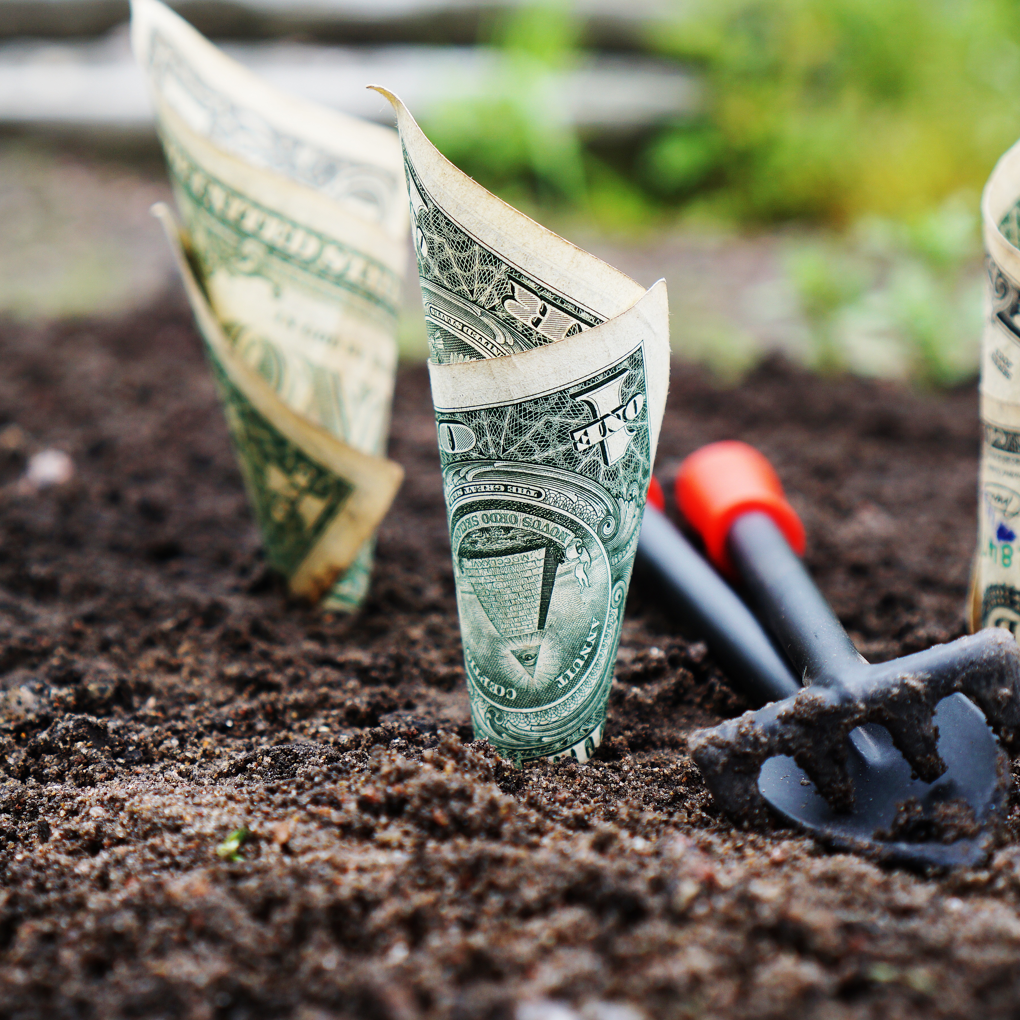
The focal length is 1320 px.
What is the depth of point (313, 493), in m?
0.21
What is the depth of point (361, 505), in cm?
20.6
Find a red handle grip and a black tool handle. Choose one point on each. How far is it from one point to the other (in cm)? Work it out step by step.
Red handle grip: pixel (731, 496), depth ~ 20.1 cm
Black tool handle: pixel (713, 611), depth ~ 18.8 cm
Difference in the image plane ~ 1.7 cm
Depth difference = 20.1 - 18.8 = 1.3 cm
Distance = sqrt(difference in the image plane**2 + depth difference**2) = sqrt(1.7**2 + 1.3**2) = 2.1 cm
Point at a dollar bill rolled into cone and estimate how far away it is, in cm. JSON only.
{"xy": [532, 449], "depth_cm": 15.1}
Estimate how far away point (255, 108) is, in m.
0.21
